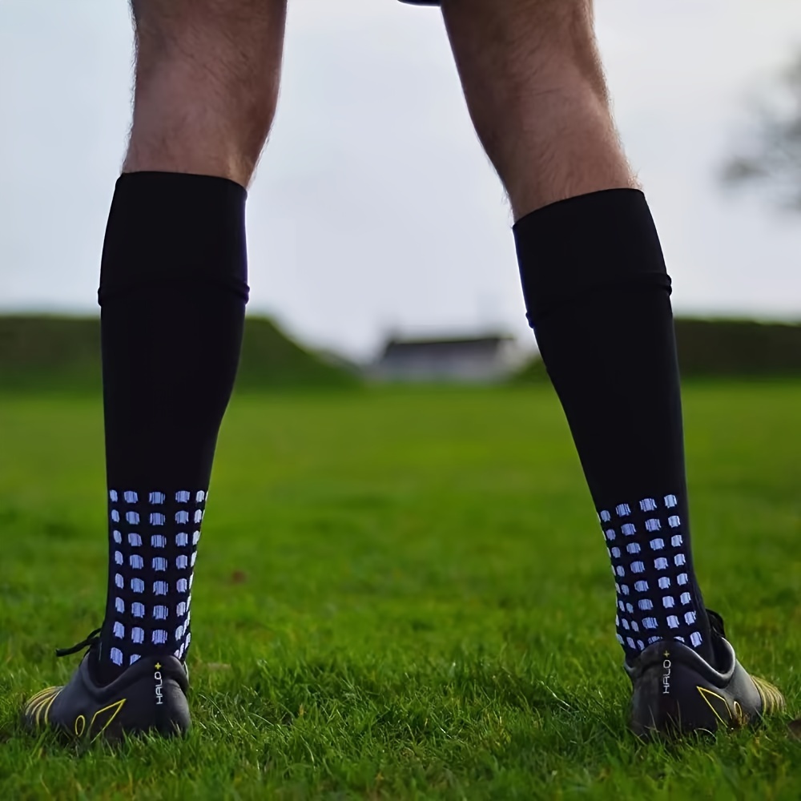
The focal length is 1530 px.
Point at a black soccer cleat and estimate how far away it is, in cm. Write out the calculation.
Position in the image: (114, 700)
Endpoints: (22, 711), (186, 692)
Apparent span = sqrt((186 - 22)^2 + (711 - 692)^2) = 165 px
Actual span: about 12.1 cm
Depth = focal length * actual span / apparent span = 1530 * 12.1 / 165 = 112.2 cm
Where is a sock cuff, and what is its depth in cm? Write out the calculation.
Position in the image: (583, 248)
Endpoints: (521, 267), (655, 231)
Apparent span = sqrt((655 - 521)^2 + (267 - 231)^2) = 139 px
Actual span: about 10.4 cm
Depth = focal length * actual span / apparent span = 1530 * 10.4 / 139 = 114.5 cm
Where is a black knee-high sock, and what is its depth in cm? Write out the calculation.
Position in the image: (166, 392)
Endpoints: (142, 657), (182, 176)
Apparent span = sqrt((182 - 142)^2 + (657 - 176)^2) = 483 px
Actual span: about 35.8 cm
Depth = focal length * actual span / apparent span = 1530 * 35.8 / 483 = 113.4 cm
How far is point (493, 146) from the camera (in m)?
1.193
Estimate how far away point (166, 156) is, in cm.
115.1
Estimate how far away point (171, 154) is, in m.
1.151
